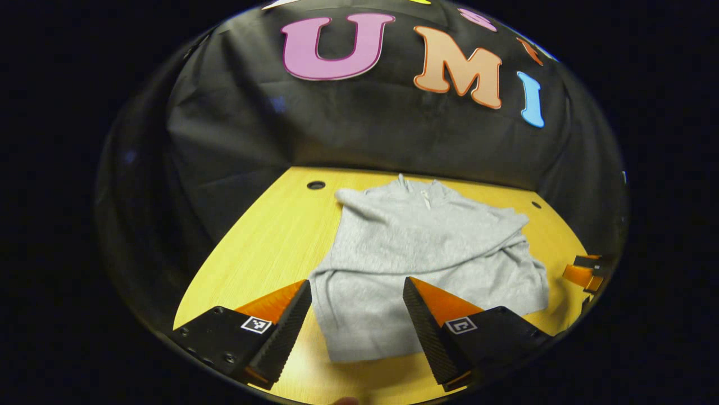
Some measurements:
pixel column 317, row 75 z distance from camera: 14.8in
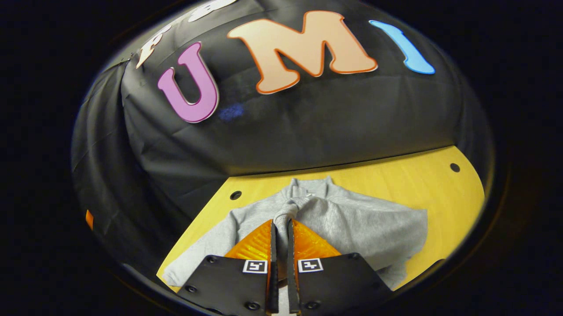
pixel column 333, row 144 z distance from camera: 16.6in
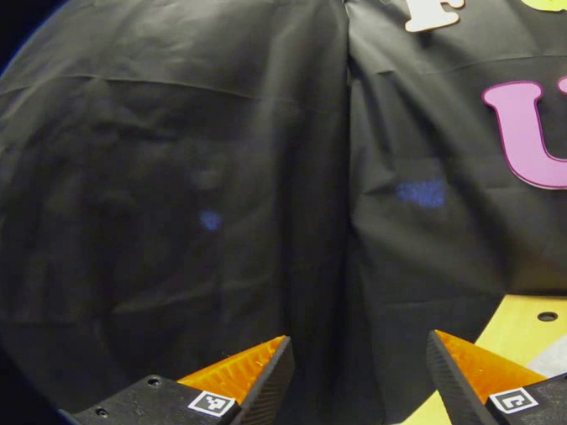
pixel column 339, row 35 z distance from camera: 28.6in
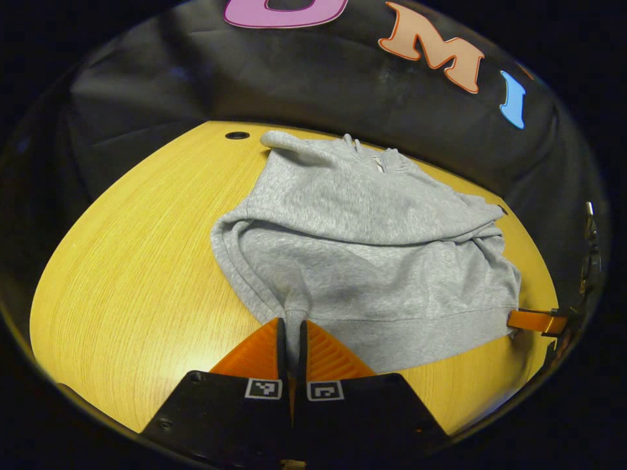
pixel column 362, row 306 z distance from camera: 6.2in
